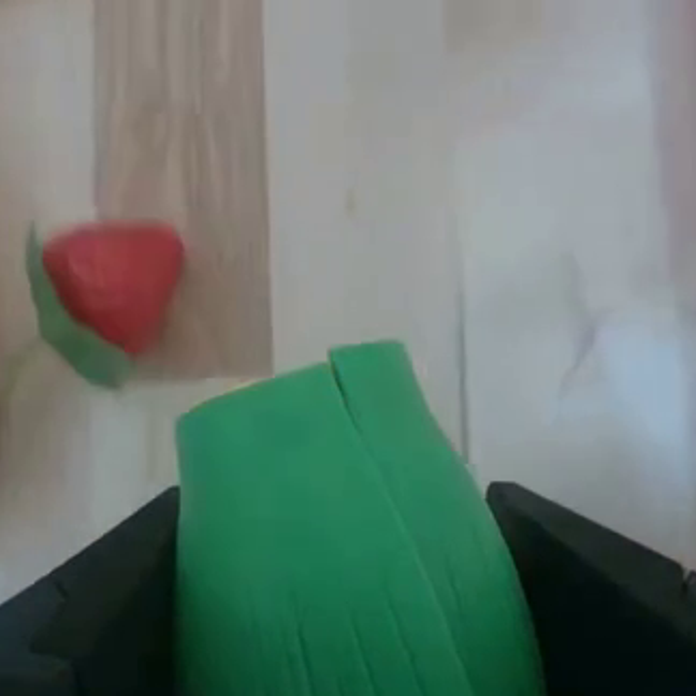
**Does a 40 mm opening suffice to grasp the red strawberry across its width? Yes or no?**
yes

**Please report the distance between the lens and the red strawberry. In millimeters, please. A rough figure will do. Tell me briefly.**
I'd estimate 149 mm.

